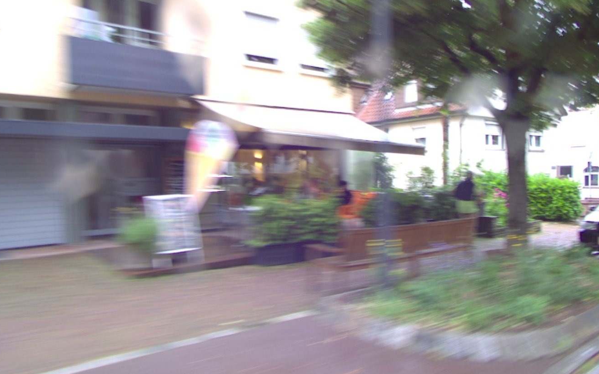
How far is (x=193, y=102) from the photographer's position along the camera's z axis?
10978mm

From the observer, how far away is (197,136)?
24.5ft

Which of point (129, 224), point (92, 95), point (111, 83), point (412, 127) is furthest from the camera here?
point (412, 127)

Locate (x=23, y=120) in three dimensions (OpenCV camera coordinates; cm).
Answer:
(-485, -112, 786)

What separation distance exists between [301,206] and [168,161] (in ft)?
13.0

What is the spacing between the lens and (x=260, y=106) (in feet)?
38.1

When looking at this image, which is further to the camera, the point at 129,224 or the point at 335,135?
the point at 335,135

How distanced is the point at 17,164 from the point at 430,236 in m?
7.94

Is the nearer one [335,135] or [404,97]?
[335,135]

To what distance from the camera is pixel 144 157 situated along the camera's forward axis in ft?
36.8

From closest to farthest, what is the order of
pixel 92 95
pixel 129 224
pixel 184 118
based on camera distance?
pixel 129 224
pixel 92 95
pixel 184 118

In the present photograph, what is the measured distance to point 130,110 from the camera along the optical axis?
10893 mm

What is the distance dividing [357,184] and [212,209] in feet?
16.1

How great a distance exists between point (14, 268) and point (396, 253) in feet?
19.4

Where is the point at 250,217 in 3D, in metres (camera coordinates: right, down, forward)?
(-0.89, 0.54, 8.27)

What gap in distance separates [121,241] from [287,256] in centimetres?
276

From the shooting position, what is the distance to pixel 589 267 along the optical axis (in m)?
6.81

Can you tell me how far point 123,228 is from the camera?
6597mm

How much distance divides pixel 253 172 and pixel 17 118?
9916 mm

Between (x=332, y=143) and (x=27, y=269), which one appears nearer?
(x=27, y=269)

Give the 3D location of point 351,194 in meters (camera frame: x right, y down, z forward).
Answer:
(1.48, 0.21, 12.98)

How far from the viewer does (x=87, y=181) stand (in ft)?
33.3

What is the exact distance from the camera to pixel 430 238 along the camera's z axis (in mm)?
6813
